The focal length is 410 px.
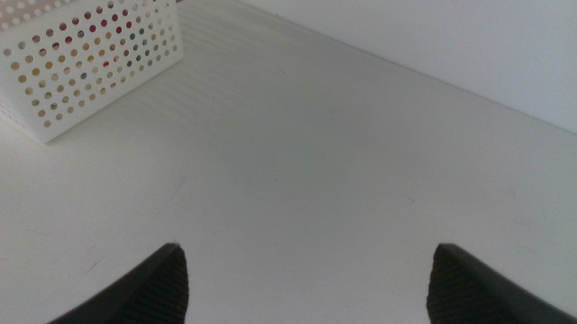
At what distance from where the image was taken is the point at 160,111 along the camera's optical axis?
0.531m

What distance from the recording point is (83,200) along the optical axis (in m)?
0.430

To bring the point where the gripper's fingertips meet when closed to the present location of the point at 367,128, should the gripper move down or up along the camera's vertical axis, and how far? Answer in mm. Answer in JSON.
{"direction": "up", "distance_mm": 72}

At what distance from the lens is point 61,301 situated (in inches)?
13.85

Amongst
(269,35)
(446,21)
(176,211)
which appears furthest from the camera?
(269,35)

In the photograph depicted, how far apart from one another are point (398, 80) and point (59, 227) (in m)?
0.447

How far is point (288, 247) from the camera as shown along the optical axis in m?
0.385

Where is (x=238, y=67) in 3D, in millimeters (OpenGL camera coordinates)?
(-74, 137, -597)

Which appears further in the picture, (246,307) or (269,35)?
(269,35)

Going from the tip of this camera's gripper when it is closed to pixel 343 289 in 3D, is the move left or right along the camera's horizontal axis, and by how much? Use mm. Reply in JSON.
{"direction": "right", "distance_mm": 40}

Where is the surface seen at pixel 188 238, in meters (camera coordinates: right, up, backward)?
(-0.096, -0.075, -0.393)

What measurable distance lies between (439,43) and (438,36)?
0.010 m

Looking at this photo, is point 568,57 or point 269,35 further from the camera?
point 269,35

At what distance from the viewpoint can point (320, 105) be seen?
0.532 m

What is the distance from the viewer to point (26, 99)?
1.436 ft

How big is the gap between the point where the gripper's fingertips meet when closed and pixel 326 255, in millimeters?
267

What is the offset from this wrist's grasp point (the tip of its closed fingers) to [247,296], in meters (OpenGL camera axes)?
(-0.042, -0.085, -0.233)

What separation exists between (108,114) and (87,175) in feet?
0.349

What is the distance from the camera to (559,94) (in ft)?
1.545

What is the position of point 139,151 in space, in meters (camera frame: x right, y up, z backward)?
(-0.175, 0.011, -0.480)

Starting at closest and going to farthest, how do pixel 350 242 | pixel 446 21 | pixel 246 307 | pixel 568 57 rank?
pixel 246 307 → pixel 350 242 → pixel 568 57 → pixel 446 21

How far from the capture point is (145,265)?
10.0 centimetres

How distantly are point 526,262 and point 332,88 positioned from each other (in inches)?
12.14

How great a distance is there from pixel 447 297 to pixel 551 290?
0.312 metres

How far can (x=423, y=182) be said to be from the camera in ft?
1.434

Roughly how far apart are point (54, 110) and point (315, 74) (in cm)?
33.3

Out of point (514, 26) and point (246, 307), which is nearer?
point (246, 307)
